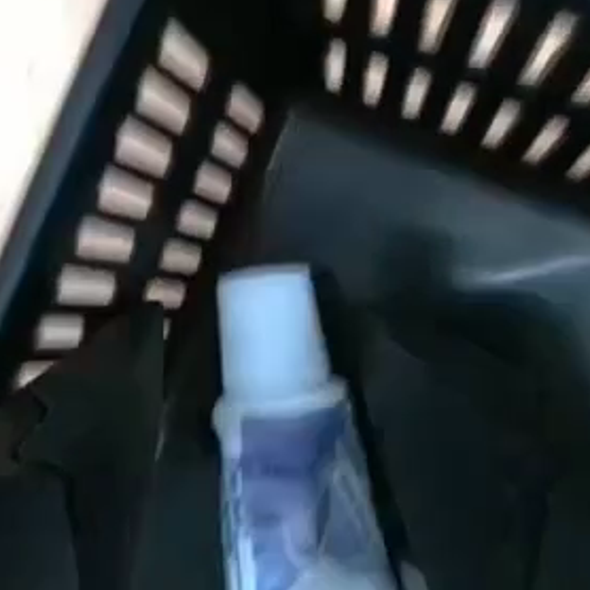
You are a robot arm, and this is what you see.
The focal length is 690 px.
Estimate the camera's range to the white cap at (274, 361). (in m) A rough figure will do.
0.10
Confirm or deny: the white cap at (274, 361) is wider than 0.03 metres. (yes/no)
no
